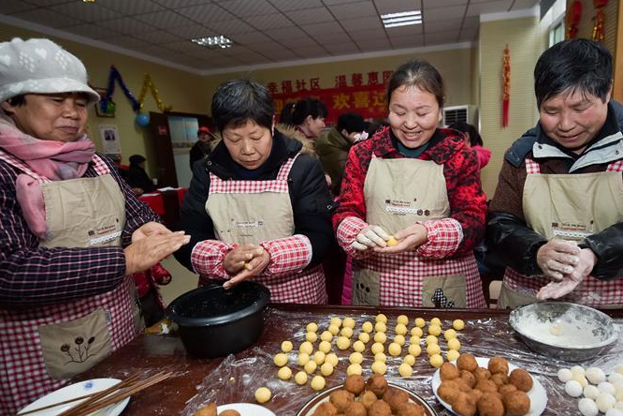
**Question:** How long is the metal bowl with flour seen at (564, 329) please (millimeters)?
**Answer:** My estimate is 231 mm.

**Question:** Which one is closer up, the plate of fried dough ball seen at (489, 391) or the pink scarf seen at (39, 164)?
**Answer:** Pretty sure it's the plate of fried dough ball.

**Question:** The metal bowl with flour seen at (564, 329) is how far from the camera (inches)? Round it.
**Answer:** It's roughly 39 in from the lens.

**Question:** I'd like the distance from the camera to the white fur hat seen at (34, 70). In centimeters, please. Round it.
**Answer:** 101 cm, roughly.

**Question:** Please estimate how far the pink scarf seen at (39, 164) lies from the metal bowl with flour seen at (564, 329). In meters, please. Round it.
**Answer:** About 1.22 m.

